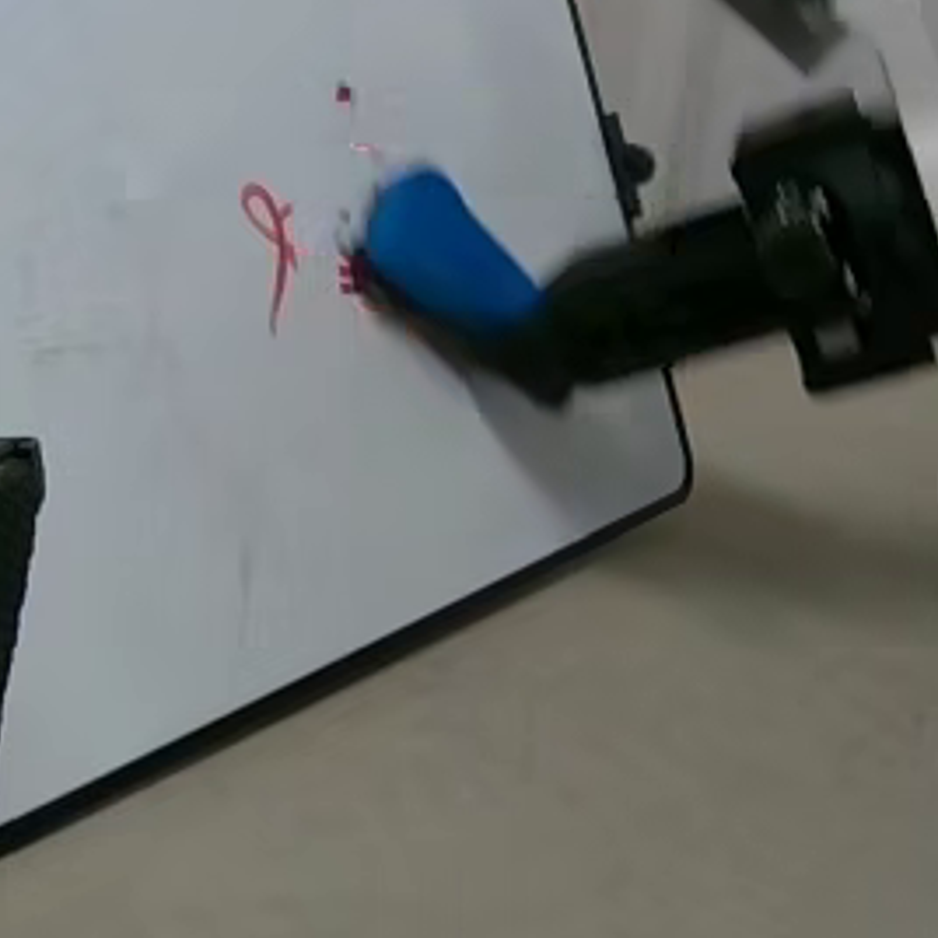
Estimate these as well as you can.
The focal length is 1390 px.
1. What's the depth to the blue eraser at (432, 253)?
32.9 cm or so.
